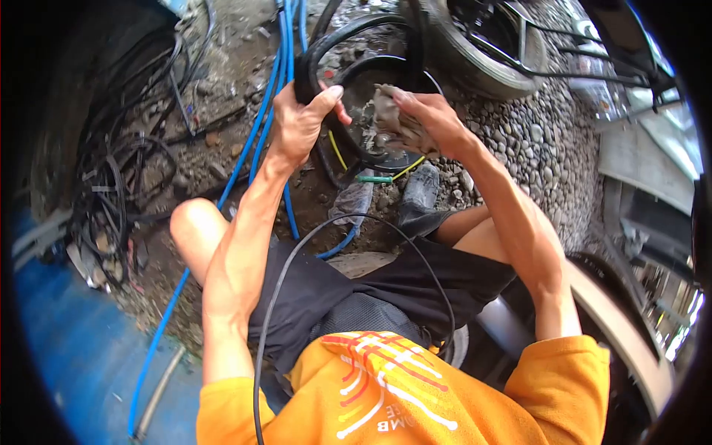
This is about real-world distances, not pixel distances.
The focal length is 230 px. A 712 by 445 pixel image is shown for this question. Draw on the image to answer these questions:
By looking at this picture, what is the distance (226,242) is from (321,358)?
21.5 cm

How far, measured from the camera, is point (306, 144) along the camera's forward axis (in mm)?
251

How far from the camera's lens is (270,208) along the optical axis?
27.4cm

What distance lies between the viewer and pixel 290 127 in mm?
234

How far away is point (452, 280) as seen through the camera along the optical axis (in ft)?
1.214

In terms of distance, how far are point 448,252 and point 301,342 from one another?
314 mm

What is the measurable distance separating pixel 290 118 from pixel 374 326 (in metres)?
0.323

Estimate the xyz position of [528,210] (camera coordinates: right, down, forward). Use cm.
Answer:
(22.1, -2.7, 24.2)

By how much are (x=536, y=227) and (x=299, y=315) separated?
379mm

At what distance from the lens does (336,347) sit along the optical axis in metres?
0.286

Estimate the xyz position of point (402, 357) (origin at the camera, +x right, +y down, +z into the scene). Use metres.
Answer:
(0.047, 0.148, 0.234)

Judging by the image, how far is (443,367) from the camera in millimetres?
242

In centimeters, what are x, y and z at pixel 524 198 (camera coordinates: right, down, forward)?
(21.9, -4.4, 24.8)

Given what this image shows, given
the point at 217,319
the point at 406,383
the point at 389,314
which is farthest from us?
the point at 389,314

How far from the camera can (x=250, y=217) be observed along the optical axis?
0.252 meters

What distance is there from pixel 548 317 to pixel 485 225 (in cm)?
20.3

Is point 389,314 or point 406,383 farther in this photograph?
point 389,314

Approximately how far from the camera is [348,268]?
0.599m

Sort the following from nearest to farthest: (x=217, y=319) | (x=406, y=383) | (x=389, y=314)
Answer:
1. (x=406, y=383)
2. (x=217, y=319)
3. (x=389, y=314)

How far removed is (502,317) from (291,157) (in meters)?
0.870

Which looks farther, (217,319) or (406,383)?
(217,319)

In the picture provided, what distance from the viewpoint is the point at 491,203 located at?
0.953 feet
